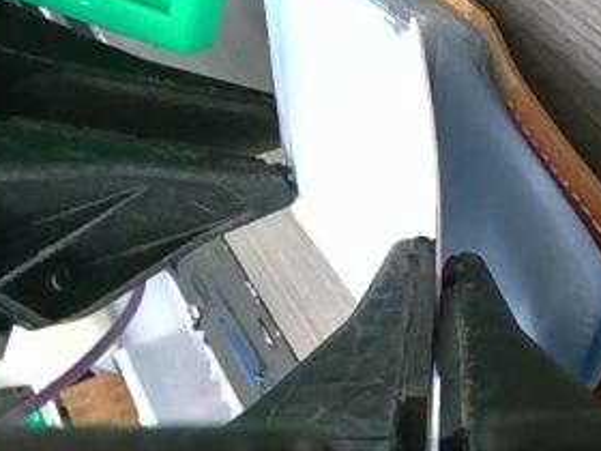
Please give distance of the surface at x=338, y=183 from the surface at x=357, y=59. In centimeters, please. My estimate is 4 cm.
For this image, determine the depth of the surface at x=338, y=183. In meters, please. 0.21 m, roughly.
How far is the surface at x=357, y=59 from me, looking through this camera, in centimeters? Roughly 18 cm.
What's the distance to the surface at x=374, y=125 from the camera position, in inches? The camera is 7 in from the surface at x=374, y=125.
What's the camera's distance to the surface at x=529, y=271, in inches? 5 in.
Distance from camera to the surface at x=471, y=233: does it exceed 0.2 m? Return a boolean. false
